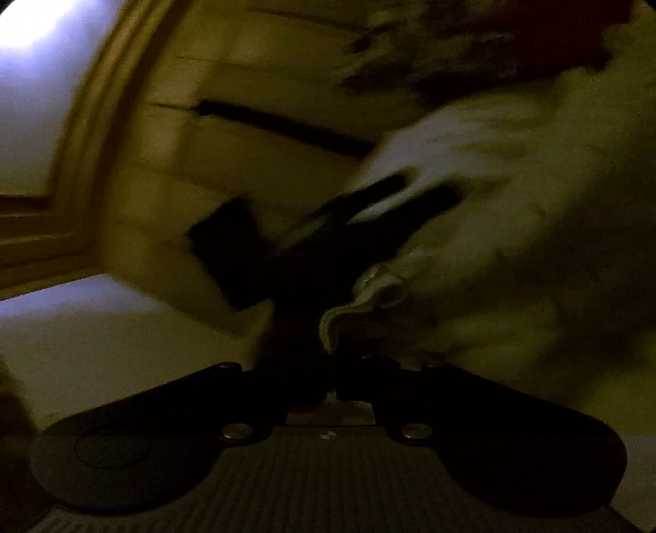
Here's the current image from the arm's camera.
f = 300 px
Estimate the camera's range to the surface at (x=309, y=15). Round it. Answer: 139 cm.
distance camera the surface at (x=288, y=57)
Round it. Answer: 143 cm.
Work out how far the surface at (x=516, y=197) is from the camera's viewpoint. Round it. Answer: 26 cm.
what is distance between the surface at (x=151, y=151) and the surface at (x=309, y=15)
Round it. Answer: 127 cm.
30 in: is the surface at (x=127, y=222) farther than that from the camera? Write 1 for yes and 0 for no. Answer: 1
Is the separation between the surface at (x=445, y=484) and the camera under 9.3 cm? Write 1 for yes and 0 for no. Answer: 1
